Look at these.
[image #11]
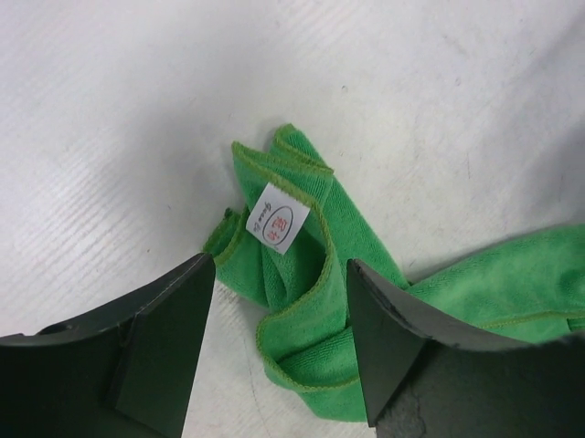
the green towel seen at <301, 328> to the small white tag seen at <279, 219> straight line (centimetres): 7.1
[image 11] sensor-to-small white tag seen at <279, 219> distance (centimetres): 17.7
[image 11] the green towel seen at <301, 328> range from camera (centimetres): 20.7
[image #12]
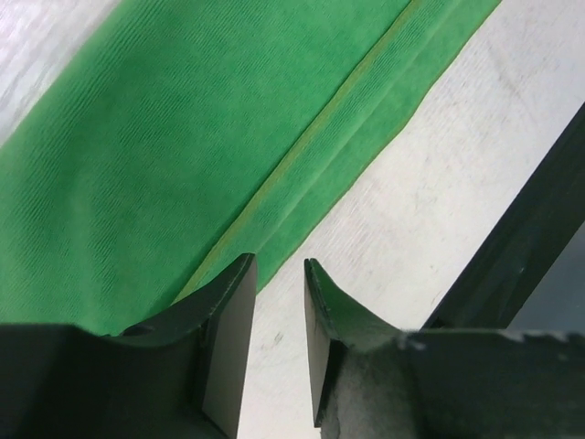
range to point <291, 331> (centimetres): 25.5
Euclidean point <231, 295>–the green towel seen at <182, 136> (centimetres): 10.2
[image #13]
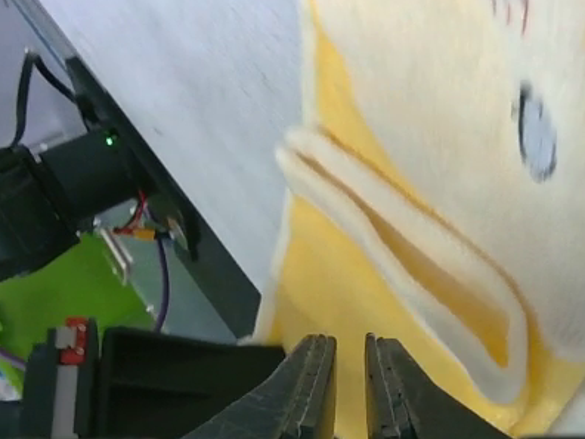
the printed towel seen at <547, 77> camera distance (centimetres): 11.5
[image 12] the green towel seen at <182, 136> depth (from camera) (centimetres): 17.2
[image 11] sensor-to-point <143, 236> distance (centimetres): 19.4
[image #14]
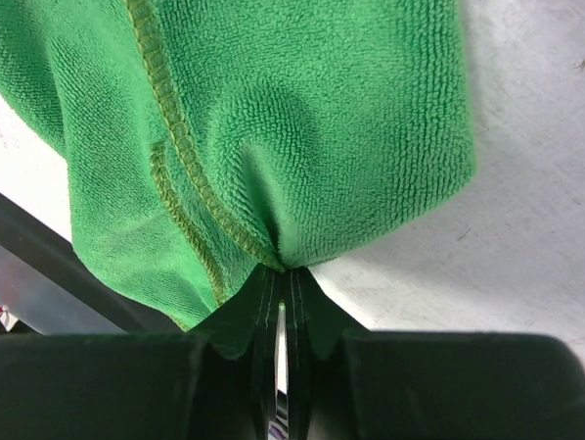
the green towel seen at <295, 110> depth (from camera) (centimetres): 10.3
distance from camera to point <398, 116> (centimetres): 9.4
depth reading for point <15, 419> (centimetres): 2.8
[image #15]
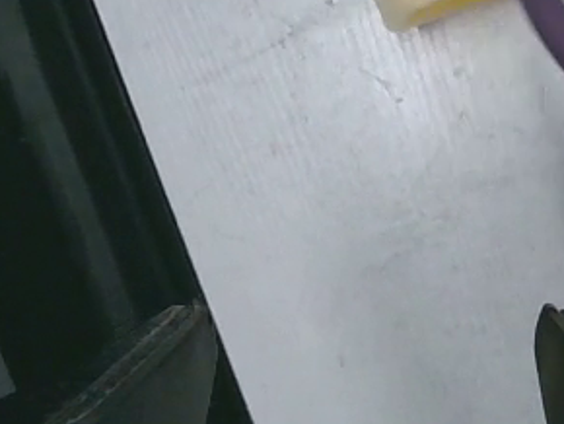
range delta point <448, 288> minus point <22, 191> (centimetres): -8.6
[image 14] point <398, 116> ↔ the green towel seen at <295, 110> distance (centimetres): 2.7
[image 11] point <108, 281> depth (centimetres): 19.3
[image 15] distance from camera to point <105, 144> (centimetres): 37.6
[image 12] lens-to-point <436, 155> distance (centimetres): 25.8
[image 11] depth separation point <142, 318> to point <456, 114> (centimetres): 16.2
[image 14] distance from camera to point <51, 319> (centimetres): 56.1
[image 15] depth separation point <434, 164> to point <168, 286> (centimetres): 7.0
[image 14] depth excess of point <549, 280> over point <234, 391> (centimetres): 7.2
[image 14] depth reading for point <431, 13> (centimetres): 7.9
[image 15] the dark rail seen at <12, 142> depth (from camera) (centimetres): 39.9
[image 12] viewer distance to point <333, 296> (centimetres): 9.8
